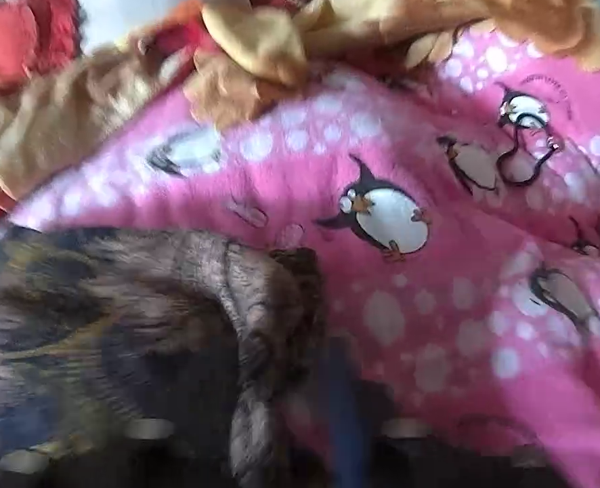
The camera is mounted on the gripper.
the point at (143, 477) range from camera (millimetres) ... 67
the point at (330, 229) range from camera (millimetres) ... 200
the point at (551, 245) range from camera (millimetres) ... 200
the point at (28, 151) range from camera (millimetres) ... 258
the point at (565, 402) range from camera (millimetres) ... 140
